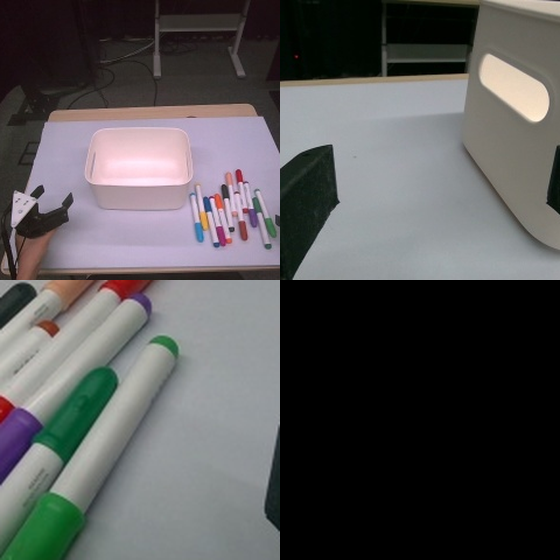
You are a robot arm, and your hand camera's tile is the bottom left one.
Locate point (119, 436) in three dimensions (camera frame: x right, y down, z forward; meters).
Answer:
(-0.008, 0.006, 0.160)

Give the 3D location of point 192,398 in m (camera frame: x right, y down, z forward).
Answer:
(0.021, -0.009, 0.182)

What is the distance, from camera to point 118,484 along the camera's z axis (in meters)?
0.16

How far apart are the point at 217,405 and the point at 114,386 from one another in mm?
43

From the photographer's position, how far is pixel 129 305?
204mm

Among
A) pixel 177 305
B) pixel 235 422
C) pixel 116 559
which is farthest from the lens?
pixel 177 305

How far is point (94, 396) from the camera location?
0.17m

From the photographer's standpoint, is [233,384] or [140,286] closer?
[233,384]

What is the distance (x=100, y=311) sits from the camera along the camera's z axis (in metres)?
0.21

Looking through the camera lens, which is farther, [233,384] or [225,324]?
[225,324]

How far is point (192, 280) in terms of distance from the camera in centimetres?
23.5

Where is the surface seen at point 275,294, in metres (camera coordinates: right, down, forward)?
(0.066, -0.063, 0.221)

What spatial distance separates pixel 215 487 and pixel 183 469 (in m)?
0.01

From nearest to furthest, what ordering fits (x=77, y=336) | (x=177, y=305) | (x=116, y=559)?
(x=116, y=559) → (x=77, y=336) → (x=177, y=305)

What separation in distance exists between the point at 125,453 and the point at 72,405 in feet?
0.09

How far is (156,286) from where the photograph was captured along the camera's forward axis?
0.771 ft

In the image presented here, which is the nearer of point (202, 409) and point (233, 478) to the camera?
point (233, 478)

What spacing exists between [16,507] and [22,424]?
36mm

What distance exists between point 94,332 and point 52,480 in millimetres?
79

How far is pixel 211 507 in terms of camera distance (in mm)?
151

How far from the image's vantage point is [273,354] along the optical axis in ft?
0.64

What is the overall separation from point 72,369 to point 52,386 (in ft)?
0.04

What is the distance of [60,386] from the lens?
0.18 m
